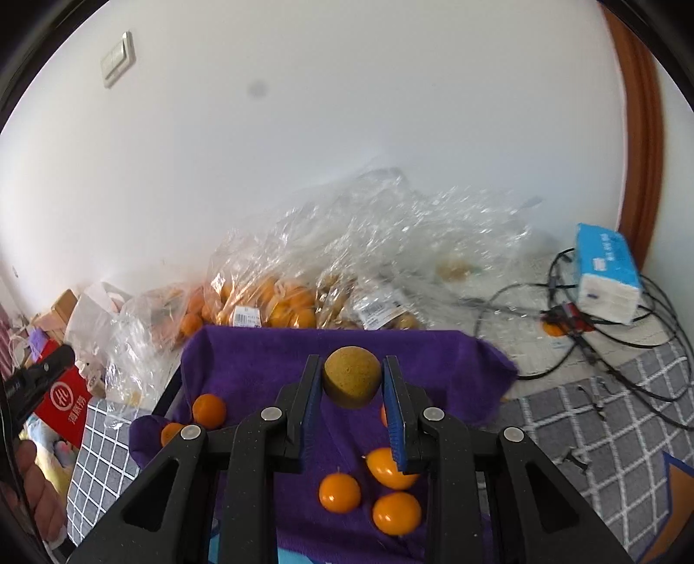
- Find the depth of pixel (394, 197). Answer in mm. Leave out the unit.
= 305
- Find the depth of pixel (209, 175). Answer in mm. Leave out the unit.
= 327
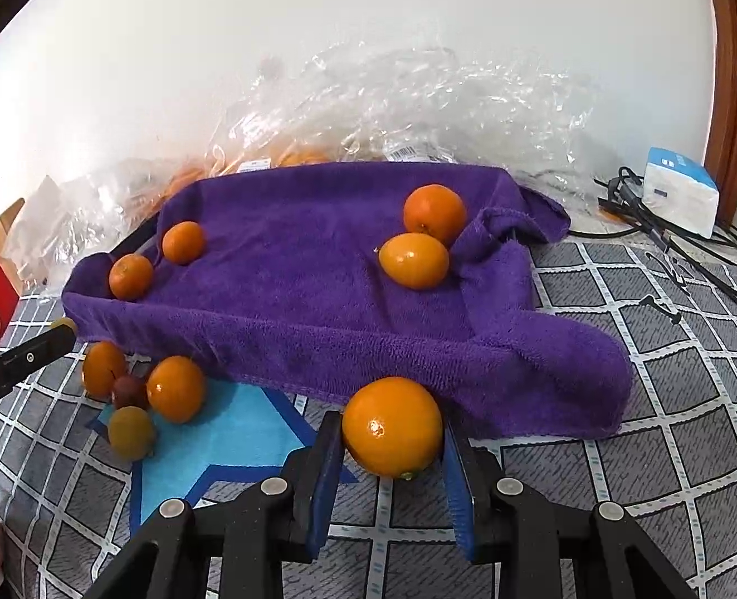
- Find the depth of pixel (293, 555). Answer in mm. Leave out the unit.
= 58
- Find the depth of pixel (566, 346). Answer in mm. Leave out the unit.
= 111
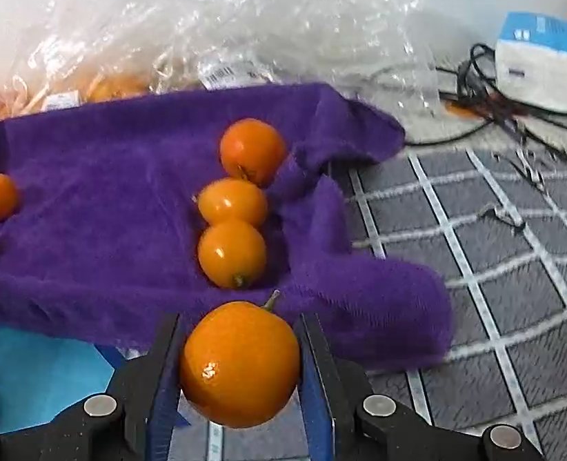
- Find the depth of pixel (178, 250). Answer in mm. Leave out the unit.
= 234
- Find the depth of pixel (7, 167). Answer in mm. Leave out the unit.
= 336
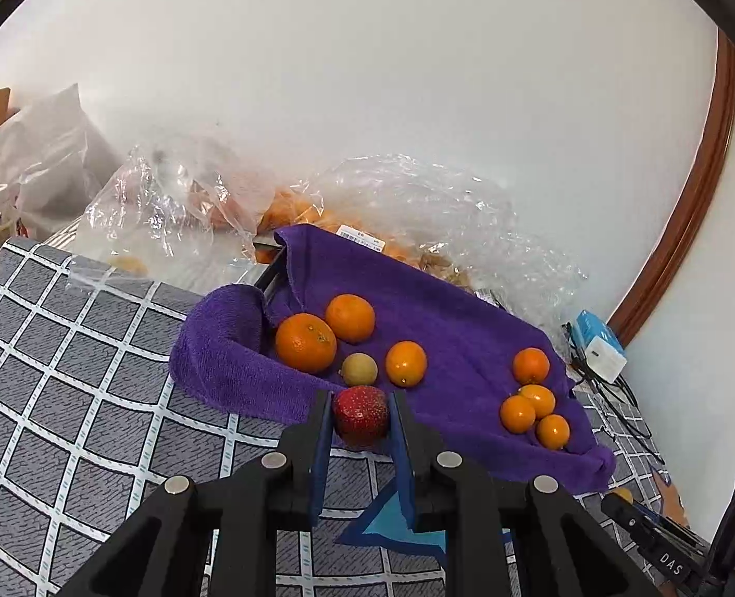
- Find the depth of pixel (337, 243). Answer in mm. Leave out the unit.
= 330
- Find the depth of pixel (153, 446). Answer in mm. Leave out the unit.
= 123
